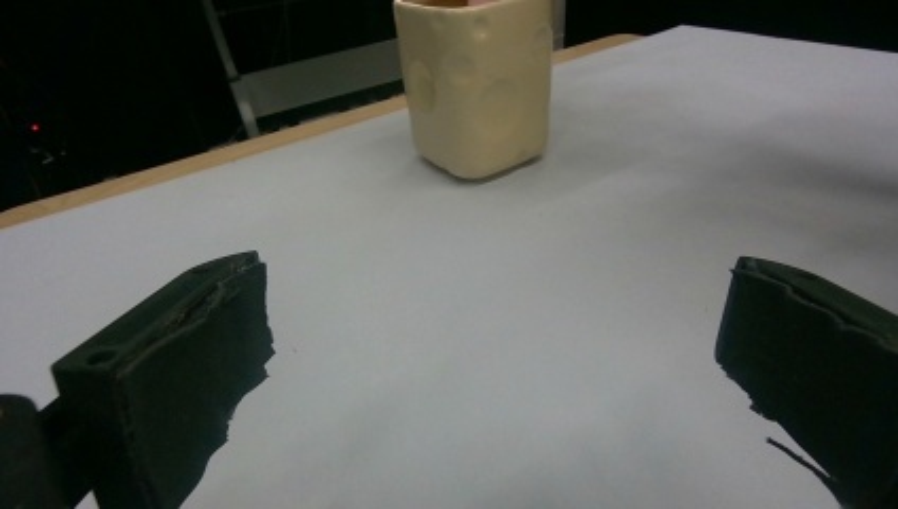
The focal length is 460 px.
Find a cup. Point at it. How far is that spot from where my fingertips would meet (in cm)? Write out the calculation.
Where the fingertips would meet: pixel (488, 285), depth ≈ 11.4 cm
Cup: pixel (475, 43), depth ≈ 26.3 cm
Forward = object depth − fingertip depth = 26.3 − 11.4 = 14.9 cm
Right of the fingertips ≈ 0.6 cm
Down from the fingertips ≈ -12.9 cm
Distance = √(forward² + right² + down²) = √(14.9² + 0.6² + (-12.9)²) = 19.7 cm
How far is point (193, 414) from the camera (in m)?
0.067
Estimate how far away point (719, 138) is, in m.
0.345
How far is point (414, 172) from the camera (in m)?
0.344
